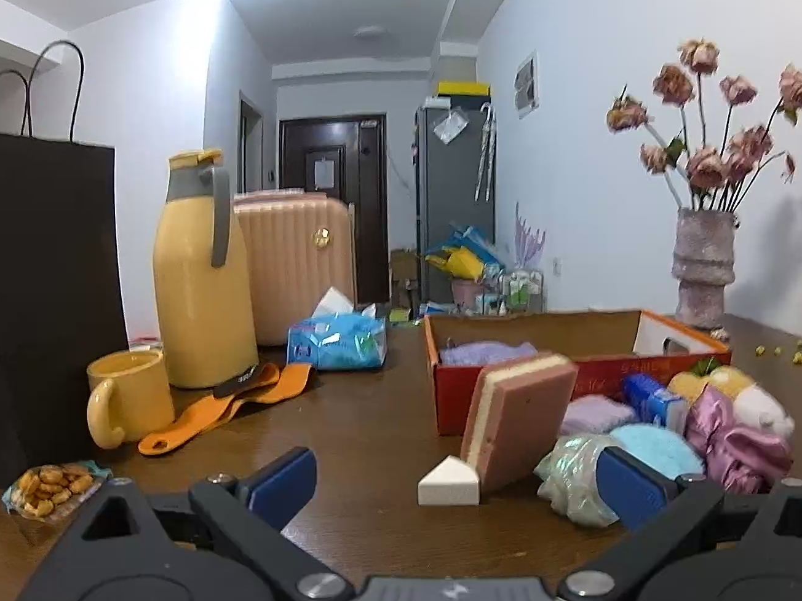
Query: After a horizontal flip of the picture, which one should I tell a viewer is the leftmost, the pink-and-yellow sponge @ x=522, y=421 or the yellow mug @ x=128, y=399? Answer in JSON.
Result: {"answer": "the pink-and-yellow sponge"}
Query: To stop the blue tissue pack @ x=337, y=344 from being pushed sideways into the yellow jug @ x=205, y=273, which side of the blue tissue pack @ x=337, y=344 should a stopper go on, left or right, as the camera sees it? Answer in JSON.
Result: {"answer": "left"}
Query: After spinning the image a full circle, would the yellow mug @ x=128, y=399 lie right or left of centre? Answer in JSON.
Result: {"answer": "left"}
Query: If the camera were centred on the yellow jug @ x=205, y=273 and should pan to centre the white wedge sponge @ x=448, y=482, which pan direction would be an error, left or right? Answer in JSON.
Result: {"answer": "left"}
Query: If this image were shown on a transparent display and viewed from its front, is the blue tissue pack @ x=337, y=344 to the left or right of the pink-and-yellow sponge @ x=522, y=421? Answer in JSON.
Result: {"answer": "left"}
